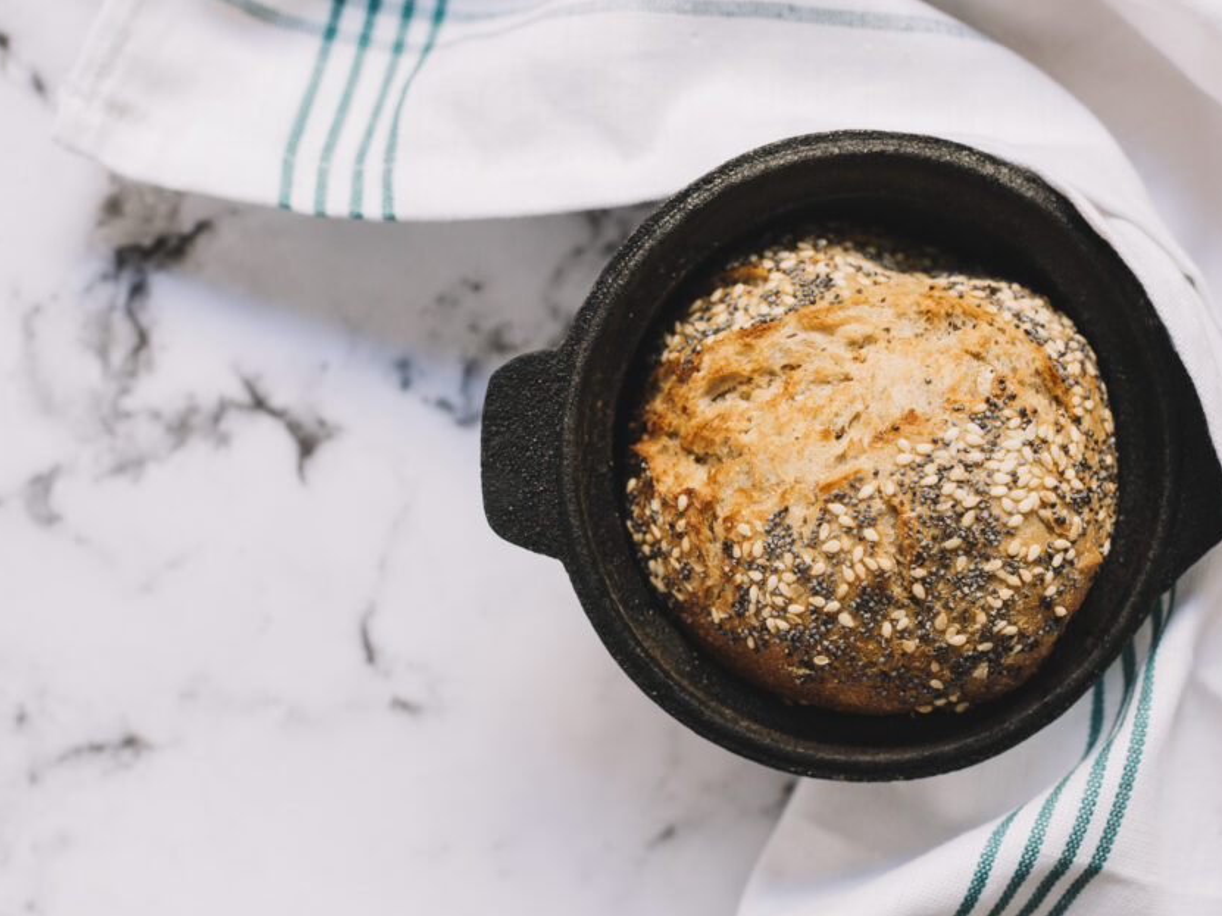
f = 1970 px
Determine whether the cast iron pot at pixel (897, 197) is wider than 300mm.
no
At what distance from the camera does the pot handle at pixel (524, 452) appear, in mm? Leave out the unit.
371
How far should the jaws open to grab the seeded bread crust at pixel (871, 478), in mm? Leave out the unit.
89
